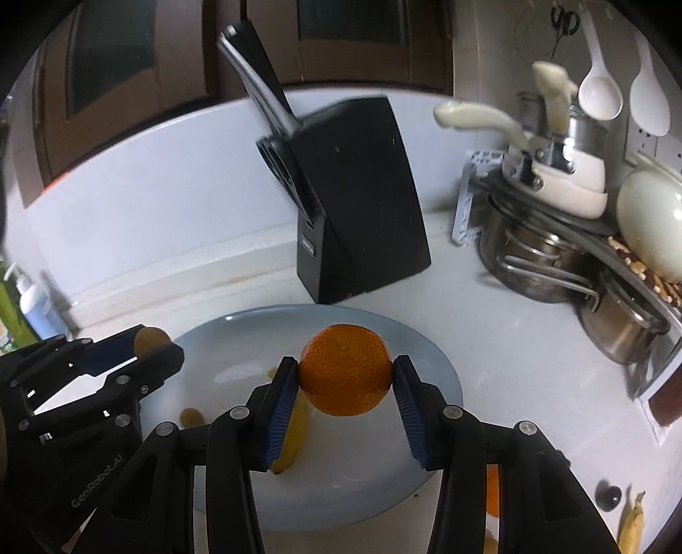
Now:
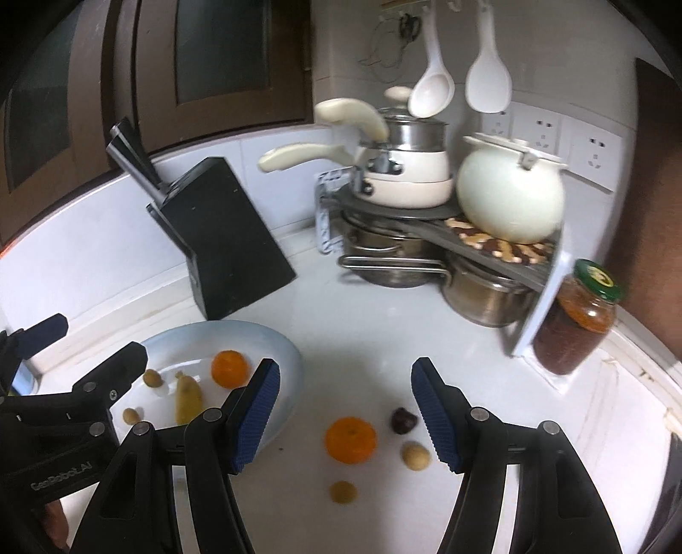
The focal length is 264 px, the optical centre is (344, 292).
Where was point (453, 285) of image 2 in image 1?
[598, 310]
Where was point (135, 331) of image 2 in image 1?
[209, 299]
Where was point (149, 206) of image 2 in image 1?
[263, 141]
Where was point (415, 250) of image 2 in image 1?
[569, 263]
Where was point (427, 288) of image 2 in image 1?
[566, 307]
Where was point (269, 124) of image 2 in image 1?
[405, 85]
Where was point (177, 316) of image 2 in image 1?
[271, 289]
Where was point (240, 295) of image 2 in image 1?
[365, 276]
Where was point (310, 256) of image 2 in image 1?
[440, 244]
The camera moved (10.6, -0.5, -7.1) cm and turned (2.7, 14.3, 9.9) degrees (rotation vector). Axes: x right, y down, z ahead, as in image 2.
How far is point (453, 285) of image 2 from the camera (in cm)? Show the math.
In image 1: (598, 310)
Lens distortion: too large to triangulate
Estimated depth ≈ 37.1 cm
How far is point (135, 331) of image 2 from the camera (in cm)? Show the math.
In image 1: (209, 299)
Lens distortion: too large to triangulate
Estimated depth ≈ 35.5 cm
